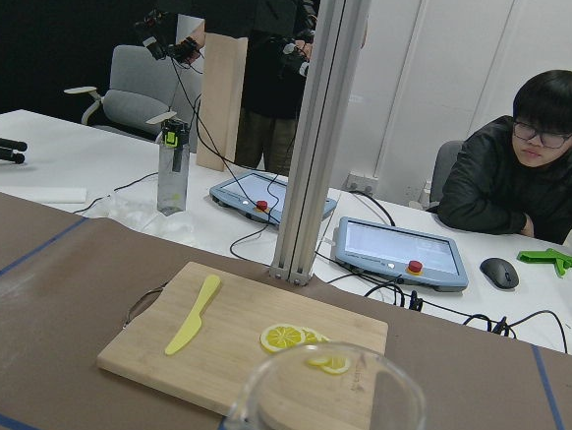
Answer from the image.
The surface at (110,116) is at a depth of 250.9 cm.
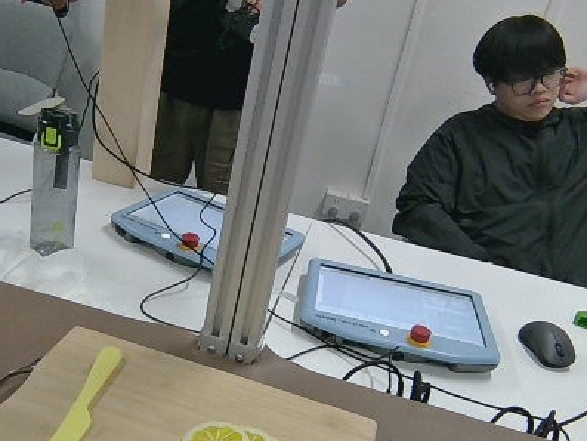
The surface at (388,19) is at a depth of 245.6 cm.
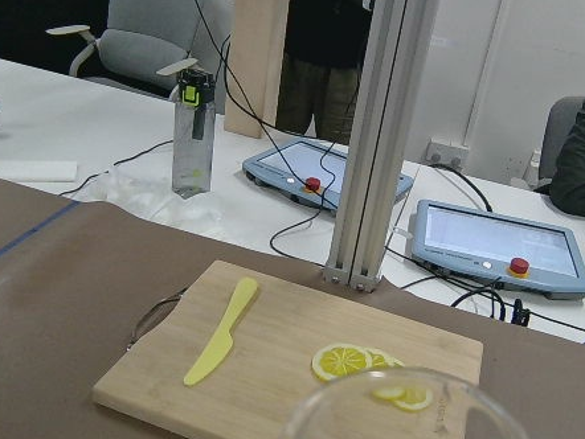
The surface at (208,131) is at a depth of 108.1 cm.
